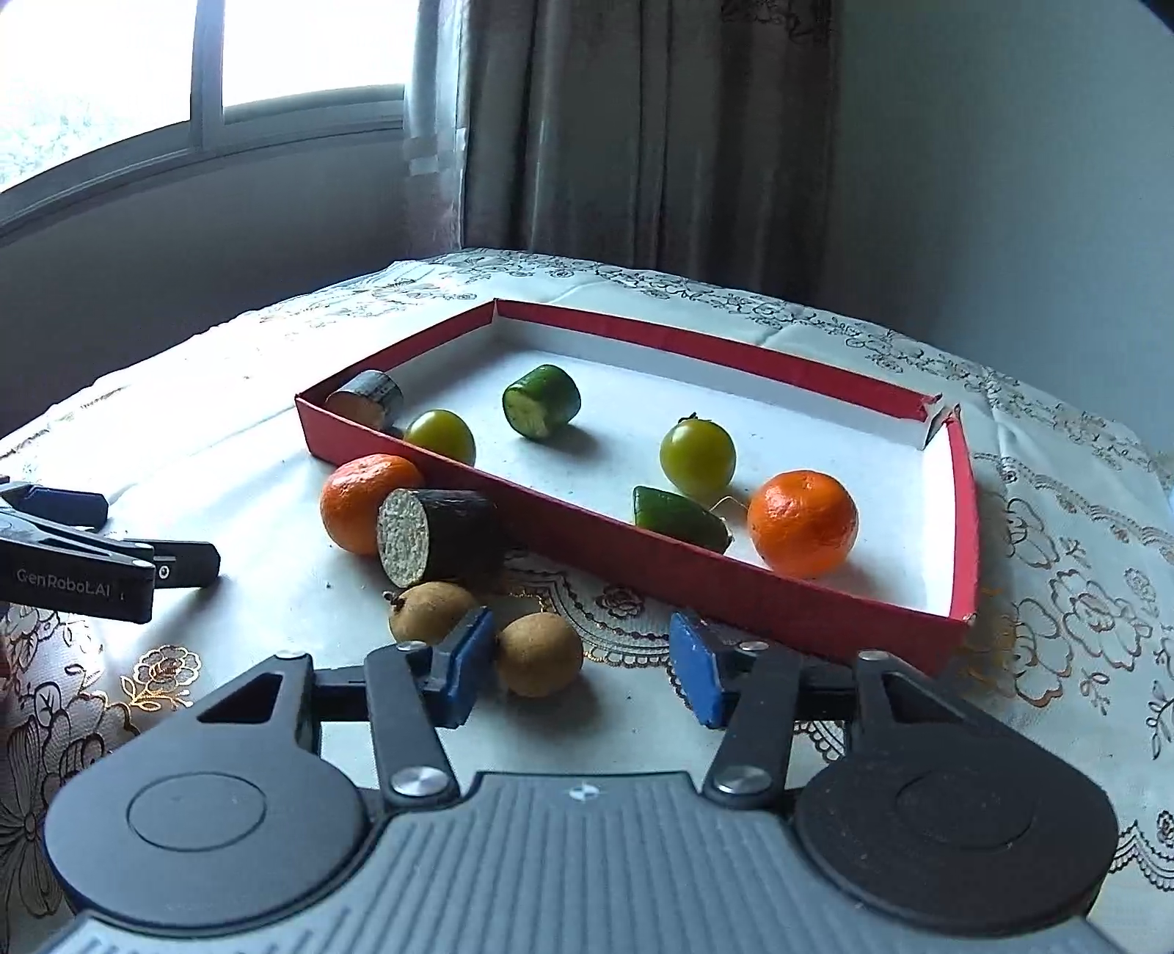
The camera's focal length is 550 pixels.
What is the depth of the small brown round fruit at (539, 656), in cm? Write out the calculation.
Real size: about 2.5 cm
Edges: (525, 615), (552, 695)
Apparent size = sqrt((552 - 525)^2 + (695 - 615)^2) = 84 px
Depth = focal length * real size / apparent size = 550 * 2.5 / 84 = 16.4 cm
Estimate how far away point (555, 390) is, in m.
0.273
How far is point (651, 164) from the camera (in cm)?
82.5
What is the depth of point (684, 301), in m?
0.521
